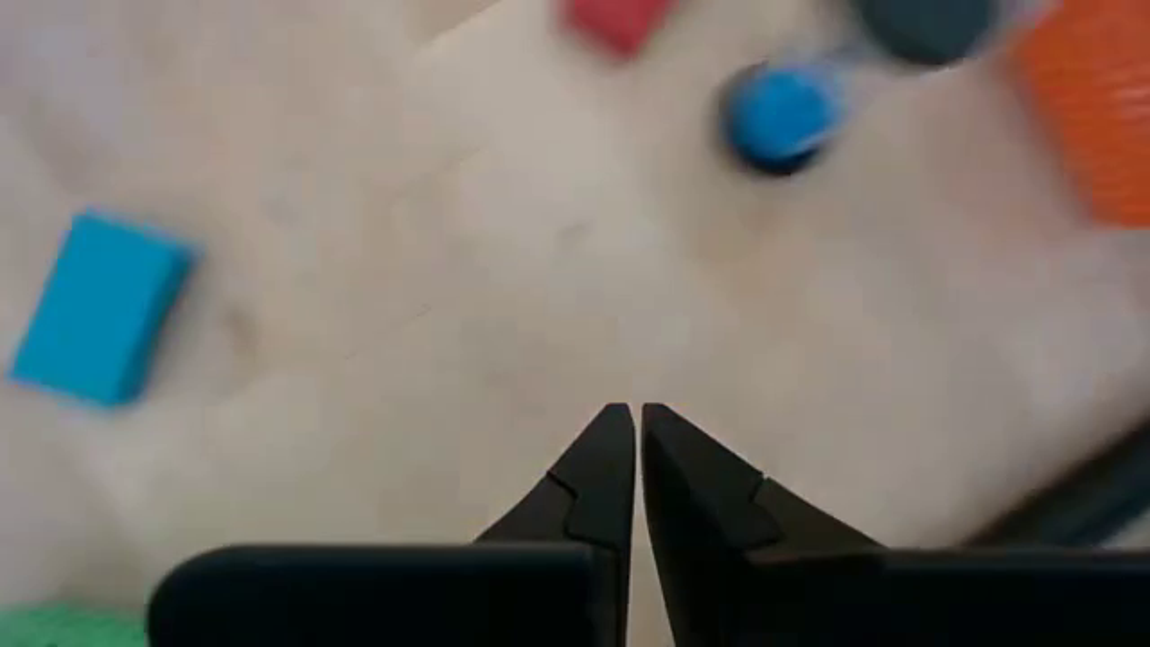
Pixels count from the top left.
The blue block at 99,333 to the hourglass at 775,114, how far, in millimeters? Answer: approximately 251 mm
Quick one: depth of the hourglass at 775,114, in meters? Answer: approximately 0.214 m
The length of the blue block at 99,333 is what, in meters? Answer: approximately 0.061 m
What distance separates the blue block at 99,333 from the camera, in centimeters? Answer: approximately 19.7 cm
